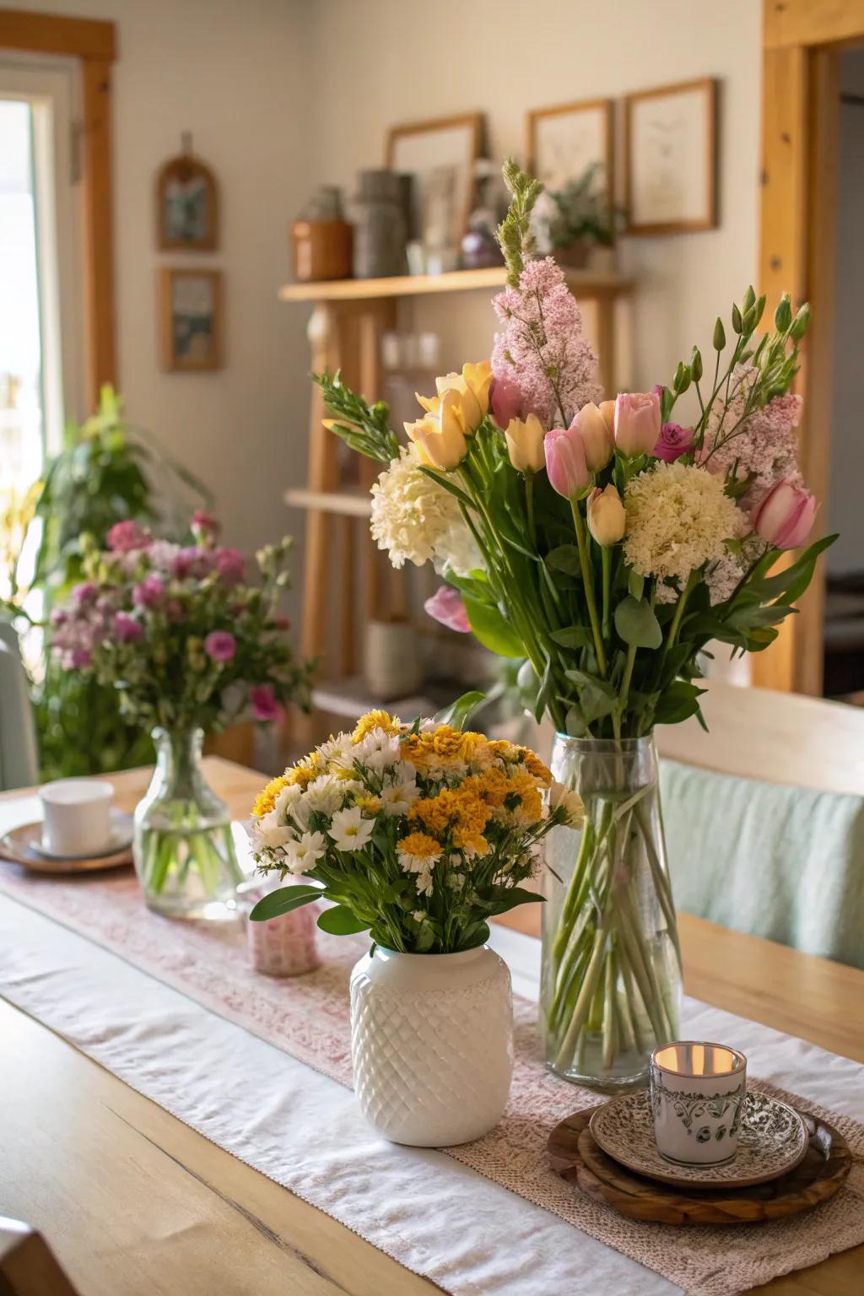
Depth of the white saucer seen at column 747, row 1165 from the viewer? Use meters.
1.55
Where along the depth axis is the spot at column 275, row 1050, counting from the camera? Use meters.
1.80
depth from camera for the yellow flower bouquet seen at column 409, row 834
Use meters.
1.56
Need depth of the pink flower arrangement seen at column 180, row 629 from the camera. Use meters.
2.06
Estimate the camera's range to the glass vase with tulips seen at column 602, row 591. Use meters.
1.65
Find the distance between the clear glass vase seen at column 609, row 918 and the camera. Use meters.
1.68
Looking from the camera, how much further away is the spot at column 828, row 933 than the wooden tray seen at column 702, row 1201? Use meters.
0.58
Camera-to-spot at column 439, row 1069 range? Use meters.
1.60
